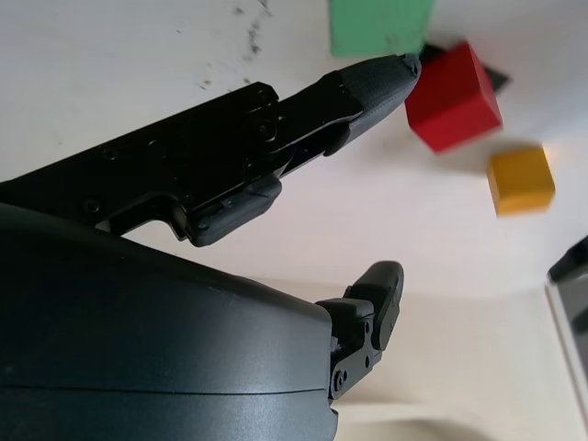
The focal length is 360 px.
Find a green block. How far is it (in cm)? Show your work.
Location: (379, 26)
Endpoints: (330, 29), (426, 29)
Size in the image = 426 − 330 = 96 px
Real size ≈ 4.8 cm
Distance = focal length × real size / size in the image = 360 × 4.8 / 96 = 18.0 cm
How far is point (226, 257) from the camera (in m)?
0.625
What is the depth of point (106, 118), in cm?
30.5
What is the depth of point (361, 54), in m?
0.190
